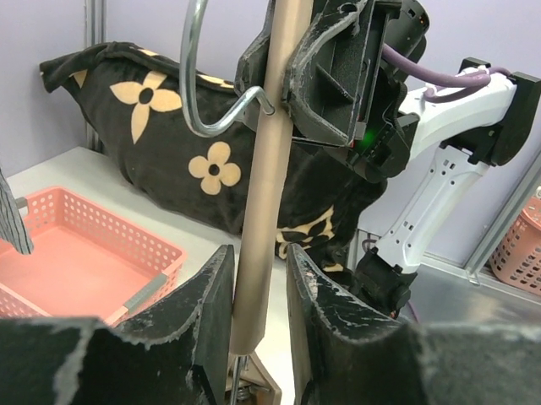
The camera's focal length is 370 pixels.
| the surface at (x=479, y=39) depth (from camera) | 68.4 cm |
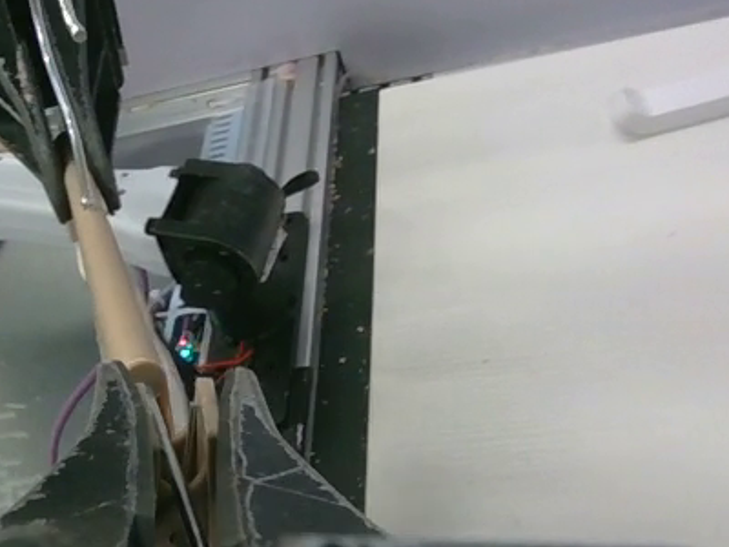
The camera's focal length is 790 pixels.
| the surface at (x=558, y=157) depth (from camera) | 65.1 cm |
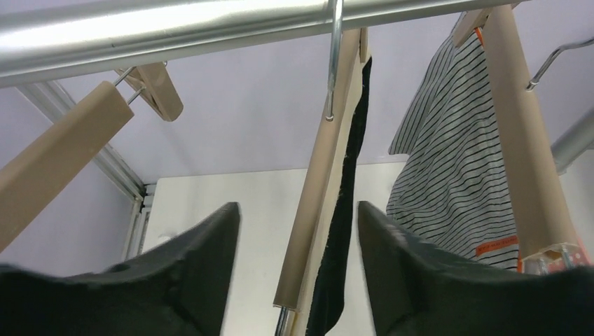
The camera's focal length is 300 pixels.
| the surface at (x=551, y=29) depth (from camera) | 46.1 cm |
